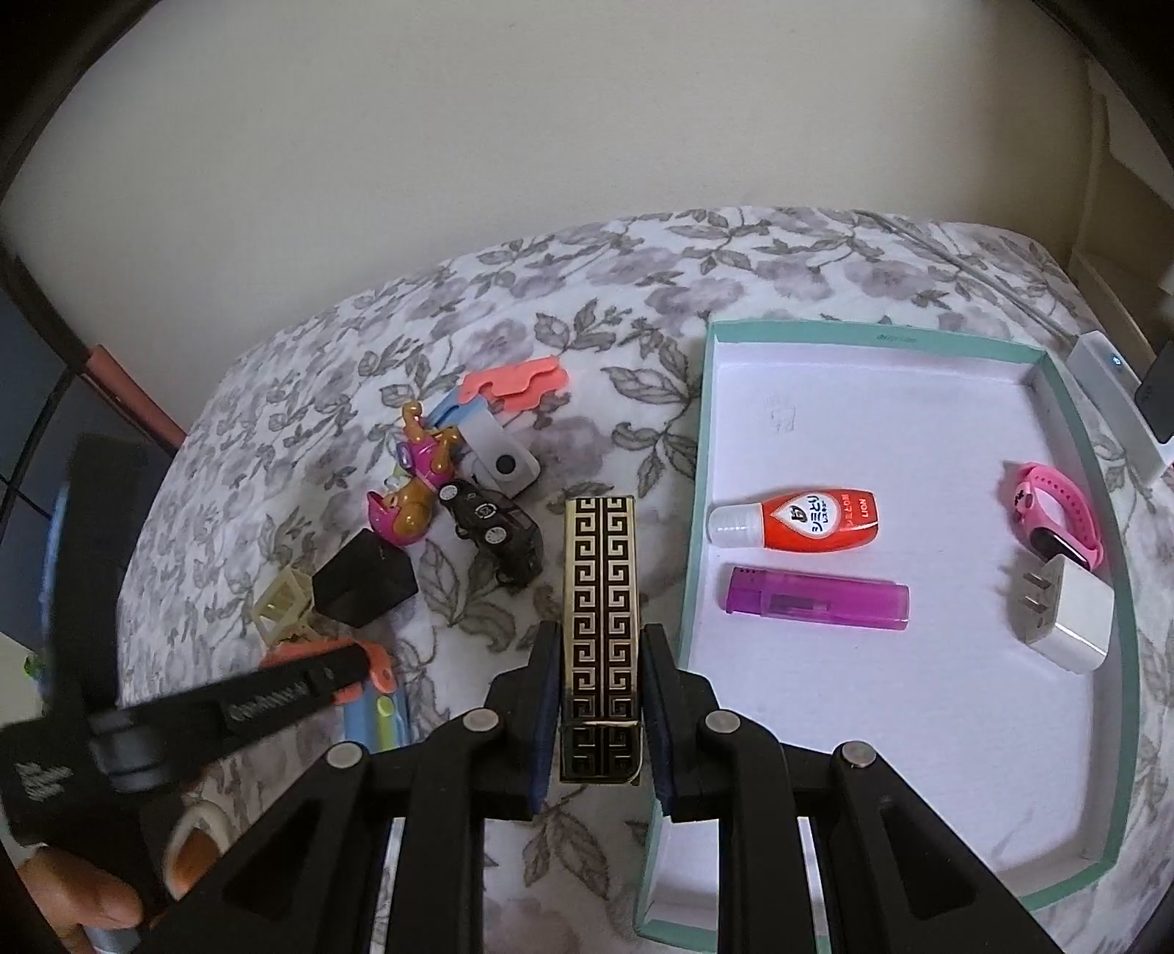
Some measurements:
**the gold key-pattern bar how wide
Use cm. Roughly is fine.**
2cm.

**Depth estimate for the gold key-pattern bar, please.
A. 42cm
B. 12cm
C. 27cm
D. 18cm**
B

